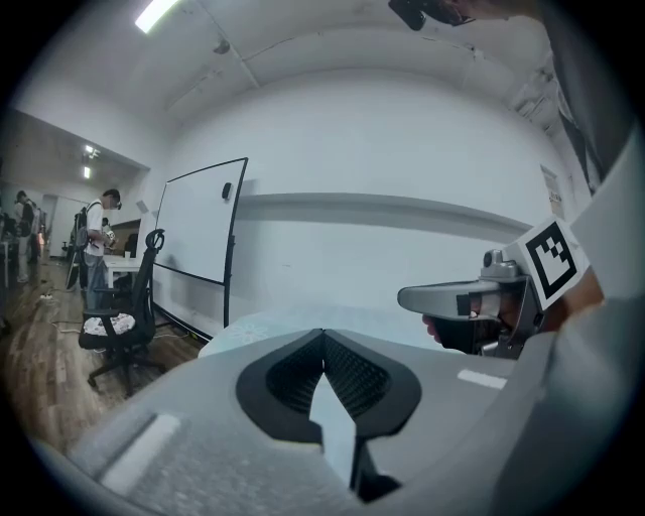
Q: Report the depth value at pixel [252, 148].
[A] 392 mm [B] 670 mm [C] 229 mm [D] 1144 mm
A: [D] 1144 mm
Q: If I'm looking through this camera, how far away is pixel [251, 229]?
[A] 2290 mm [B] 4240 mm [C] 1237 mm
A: [C] 1237 mm
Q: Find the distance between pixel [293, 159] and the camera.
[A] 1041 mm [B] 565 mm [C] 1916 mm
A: [A] 1041 mm
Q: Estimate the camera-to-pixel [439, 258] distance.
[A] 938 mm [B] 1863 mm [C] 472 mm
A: [A] 938 mm
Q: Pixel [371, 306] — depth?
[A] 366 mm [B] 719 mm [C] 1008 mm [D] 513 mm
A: [C] 1008 mm
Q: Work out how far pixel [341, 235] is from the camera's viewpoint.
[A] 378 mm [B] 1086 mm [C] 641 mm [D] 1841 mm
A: [B] 1086 mm
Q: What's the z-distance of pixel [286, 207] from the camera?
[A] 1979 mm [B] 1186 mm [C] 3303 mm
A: [B] 1186 mm
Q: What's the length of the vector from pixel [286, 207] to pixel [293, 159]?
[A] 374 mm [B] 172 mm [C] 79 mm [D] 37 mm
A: [A] 374 mm
